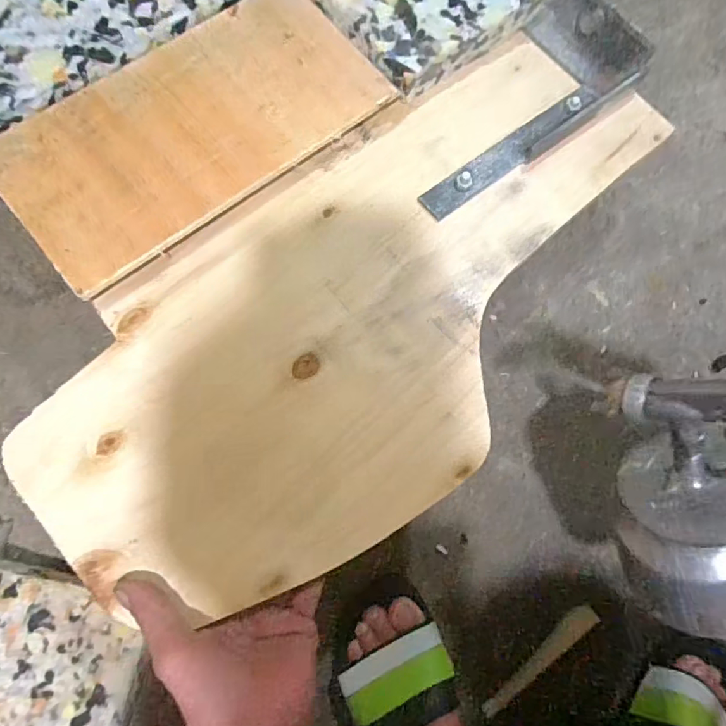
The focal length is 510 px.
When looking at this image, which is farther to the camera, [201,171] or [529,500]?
[529,500]

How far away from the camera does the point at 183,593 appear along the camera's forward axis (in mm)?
317

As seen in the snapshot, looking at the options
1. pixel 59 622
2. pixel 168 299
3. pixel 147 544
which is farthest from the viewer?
pixel 59 622

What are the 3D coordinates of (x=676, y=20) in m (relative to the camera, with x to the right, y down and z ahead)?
(0.342, -0.373, 0.557)

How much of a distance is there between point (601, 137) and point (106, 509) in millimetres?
489

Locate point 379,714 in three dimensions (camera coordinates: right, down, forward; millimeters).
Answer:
(15, 322, 463)

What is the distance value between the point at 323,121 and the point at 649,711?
0.600 metres

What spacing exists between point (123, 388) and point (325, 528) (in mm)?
168

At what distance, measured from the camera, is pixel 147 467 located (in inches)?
13.16

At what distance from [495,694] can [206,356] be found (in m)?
0.438

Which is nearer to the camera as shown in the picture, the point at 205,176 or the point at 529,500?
the point at 205,176

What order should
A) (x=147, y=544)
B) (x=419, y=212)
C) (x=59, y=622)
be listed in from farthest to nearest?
(x=59, y=622)
(x=419, y=212)
(x=147, y=544)

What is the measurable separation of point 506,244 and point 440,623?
1.232 ft

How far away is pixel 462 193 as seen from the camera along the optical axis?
0.416m

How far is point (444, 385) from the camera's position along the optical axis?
0.373 meters

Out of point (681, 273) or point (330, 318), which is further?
point (681, 273)

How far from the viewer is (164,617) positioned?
30.3cm

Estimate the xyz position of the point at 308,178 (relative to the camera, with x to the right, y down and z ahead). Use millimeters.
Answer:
(-44, -150, 413)

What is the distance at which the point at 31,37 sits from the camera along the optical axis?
38.6 cm

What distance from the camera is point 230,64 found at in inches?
15.94

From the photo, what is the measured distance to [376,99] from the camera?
0.414 metres

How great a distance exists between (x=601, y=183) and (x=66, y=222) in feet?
1.374

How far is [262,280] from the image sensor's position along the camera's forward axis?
38.4 centimetres
